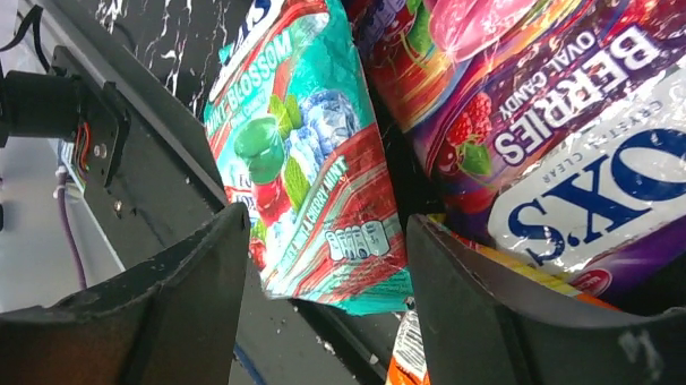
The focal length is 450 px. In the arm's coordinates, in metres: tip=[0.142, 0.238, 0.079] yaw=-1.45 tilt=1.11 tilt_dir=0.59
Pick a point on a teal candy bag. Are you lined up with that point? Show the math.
Teal candy bag: at (292, 130)
Going straight down, the gripper lands at: (351, 218)
Gap right in the image ≈ -0.024 m
Gap up in the image ≈ 0.034 m
Image right, in the arm's axes = (cos(yaw), sin(yaw)) = (cos(-1.45), sin(-1.45)) = (0.121, -0.993)
Image up, in the arm's axes = (-sin(yaw), cos(yaw)) = (0.993, 0.121)
Move = gap right × image right + gap up × image up = -0.024 × (0.121, -0.993) + 0.034 × (0.993, 0.121) = (0.031, 0.028) m
Target = tip + move = (0.142, 0.238) + (0.031, 0.028) = (0.173, 0.266) m
Distance to move = √(0.031² + 0.028²) = 0.042 m
Lined up (within 0.02 m)? 0.042 ≥ 0.02, so no
